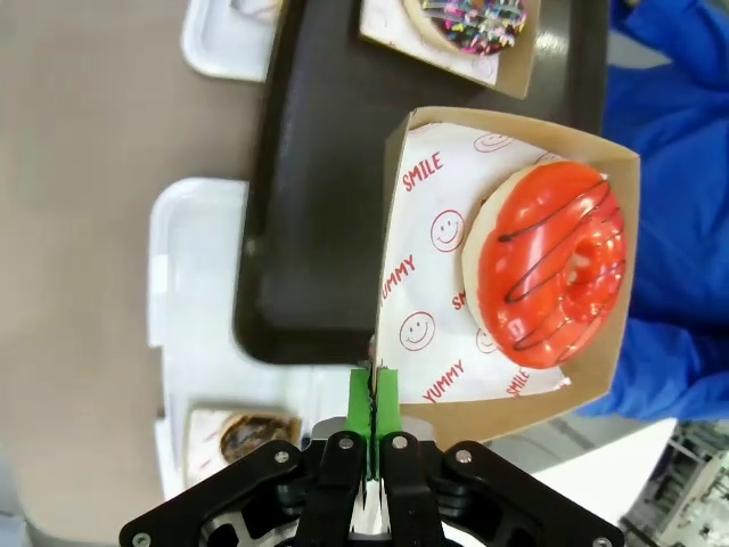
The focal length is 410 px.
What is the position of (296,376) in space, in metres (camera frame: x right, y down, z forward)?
(-0.086, 0.118, 0.504)

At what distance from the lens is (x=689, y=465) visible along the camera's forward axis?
3018mm

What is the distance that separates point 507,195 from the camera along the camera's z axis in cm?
15.4

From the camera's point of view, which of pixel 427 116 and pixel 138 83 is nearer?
pixel 427 116

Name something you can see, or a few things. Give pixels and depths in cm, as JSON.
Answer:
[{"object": "red donut", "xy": [553, 266], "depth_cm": 14.9}, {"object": "brown tray", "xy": [313, 228], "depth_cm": 27.1}]

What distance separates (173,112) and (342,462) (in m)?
0.406

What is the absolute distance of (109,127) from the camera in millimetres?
351

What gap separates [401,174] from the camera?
15.4 cm

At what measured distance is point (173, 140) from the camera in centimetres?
38.2

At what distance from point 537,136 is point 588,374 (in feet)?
0.449

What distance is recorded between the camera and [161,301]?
399 millimetres

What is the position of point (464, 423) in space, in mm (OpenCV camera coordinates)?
(46, 66, 181)

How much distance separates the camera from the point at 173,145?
1.257ft

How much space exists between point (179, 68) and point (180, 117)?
5.5cm

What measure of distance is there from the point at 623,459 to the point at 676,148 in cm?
106.5

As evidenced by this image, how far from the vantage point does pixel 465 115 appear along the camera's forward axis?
0.490 ft

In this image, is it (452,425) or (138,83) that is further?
(138,83)

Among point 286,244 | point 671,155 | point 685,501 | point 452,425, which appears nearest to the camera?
point 452,425
